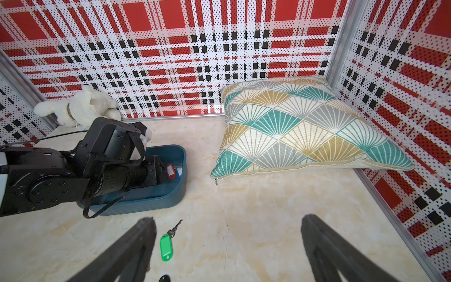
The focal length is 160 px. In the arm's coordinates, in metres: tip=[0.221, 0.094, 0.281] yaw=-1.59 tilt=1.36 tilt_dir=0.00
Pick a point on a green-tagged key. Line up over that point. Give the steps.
Green-tagged key: at (165, 241)
Spot straight below the gripper: below the image
Gap right in the image ≈ -0.156 m
Gap up in the image ≈ 0.095 m
Image right, in the arm's axes = (cos(yaw), sin(yaw)) = (cos(-1.59), sin(-1.59)) = (-0.019, -1.000)
Image up, in the arm's axes = (-sin(yaw), cos(yaw)) = (1.000, -0.019)
Move = gap right × image right + gap up × image up = -0.156 × (-0.019, -1.000) + 0.095 × (1.000, -0.019) = (0.098, 0.154) m
Goal = tip + move = (0.221, 0.094) + (0.098, 0.154) = (0.319, 0.248) m
Distance to move = √(0.098² + 0.154²) = 0.183 m
Lined up to begin with (within 0.02 m)? 0.183 ≥ 0.02, so no
